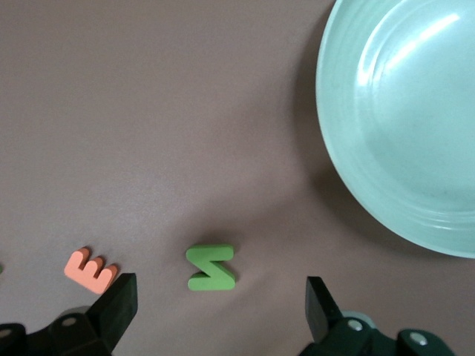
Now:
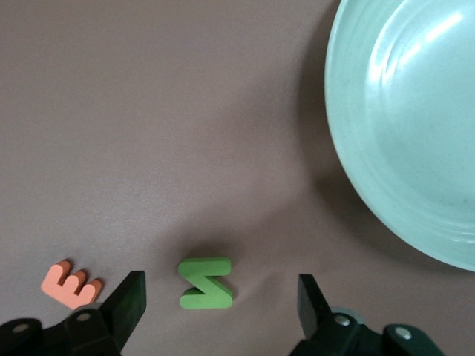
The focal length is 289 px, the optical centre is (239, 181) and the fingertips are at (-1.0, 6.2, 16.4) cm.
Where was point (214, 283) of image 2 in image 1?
[218, 267]
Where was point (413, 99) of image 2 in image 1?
[398, 101]
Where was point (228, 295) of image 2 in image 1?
[231, 278]
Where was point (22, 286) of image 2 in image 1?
[47, 271]
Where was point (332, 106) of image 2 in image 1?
[323, 107]
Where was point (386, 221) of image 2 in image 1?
[371, 211]
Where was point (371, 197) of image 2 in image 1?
[359, 190]
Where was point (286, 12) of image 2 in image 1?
[282, 22]
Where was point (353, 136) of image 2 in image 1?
[343, 134]
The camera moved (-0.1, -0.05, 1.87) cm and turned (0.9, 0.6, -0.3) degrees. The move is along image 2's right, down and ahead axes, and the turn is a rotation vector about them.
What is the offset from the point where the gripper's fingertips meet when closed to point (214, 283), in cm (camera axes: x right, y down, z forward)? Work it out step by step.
Same point in image 1: (218, 267)
Lens distortion: small
With the camera's turn undone = (218, 267) rotated by (-0.9, -0.6, 0.3) degrees = (214, 272)
Disparity in y = 272 - 283 = -11 px
Pixels from centre = 272 - 181 = 91 px
Depth = (focal length * move down - pixels from centre * move ahead) / disparity = (289 * (-0.05) - 91 * 1.87) / (-11) = (-14.45 - 170.17) / (-11) = -184.62 / (-11) = 16.8 cm
Right of the camera = (x - centre x) * depth / focal length = (214 - 239) * 16.8 / 289 = -1.5 cm
Down from the camera = (y - centre y) * depth / focal length = (283 - 181) * 16.8 / 289 = 5.9 cm
Offset = (right, down, depth) - fingertips = (-1.5, 5.9, 16.8) - (-1.0, 6.2, 16.4) = (-0.5, -0.3, 0.4) cm
If I closed now, would that point be between the fingertips? yes
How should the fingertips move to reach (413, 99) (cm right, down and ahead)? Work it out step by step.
Same point in image 1: (398, 101)
Lens distortion: small
With the camera's turn undone = (398, 101) rotated by (-0.9, -0.6, 0.3) degrees = (394, 107)
Disparity in x = 394 - 413 = -19 px
Pixels from centre = 394 - 239 = 155 px
Depth = (focal length * move right - pixels from centre * move ahead) / disparity = (289 * (-0.1) - 155 * 1.87) / (-19) = (-28.9 - 289.85) / (-19) = -318.75 / (-19) = 16.8 cm
Right of the camera = (x - centre x) * depth / focal length = (413 - 239) * 16.8 / 289 = 10.1 cm
Down from the camera = (y - centre y) * depth / focal length = (99 - 181) * 16.8 / 289 = -4.8 cm
Offset = (right, down, depth) - fingertips = (10.1, -4.8, 16.8) - (-1.0, 6.2, 16.4) = (11.1, -11.0, 0.4) cm
If I closed now, would that point be between the fingertips? no
